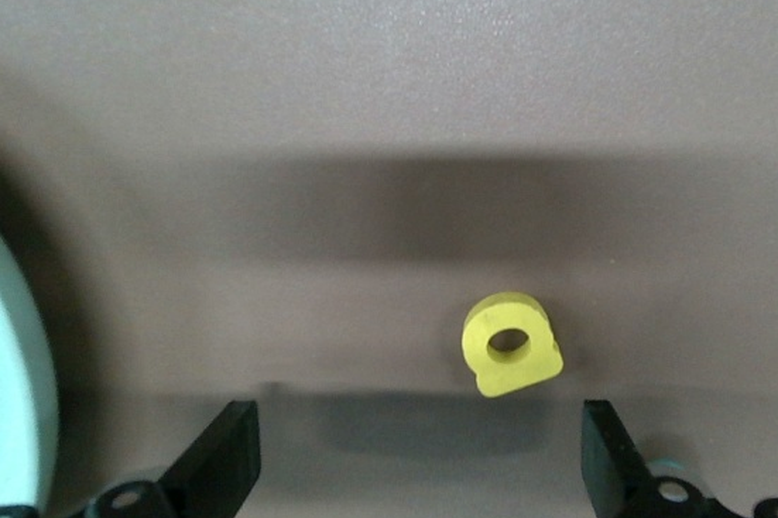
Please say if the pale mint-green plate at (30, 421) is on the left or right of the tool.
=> Left.
